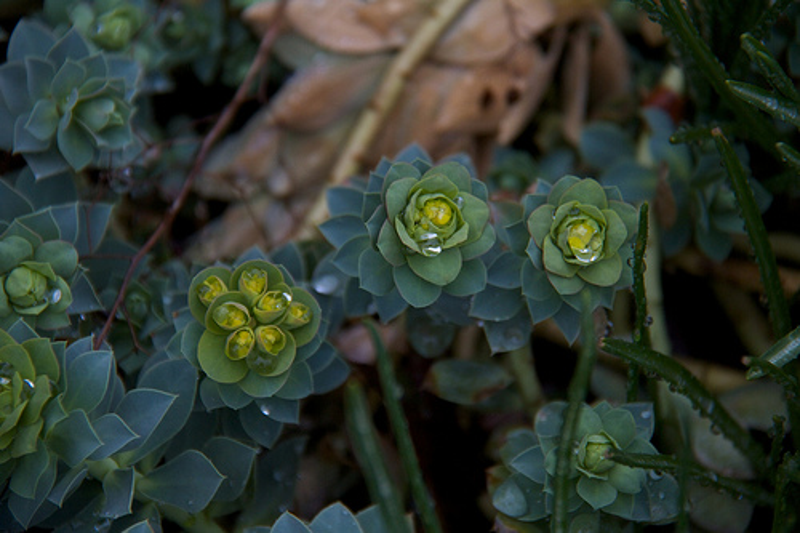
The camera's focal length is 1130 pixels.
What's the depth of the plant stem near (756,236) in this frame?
12.2 in.
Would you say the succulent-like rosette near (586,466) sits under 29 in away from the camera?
Yep.
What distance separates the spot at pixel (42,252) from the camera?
12.5 in.
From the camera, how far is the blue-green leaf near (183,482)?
12.1 in.
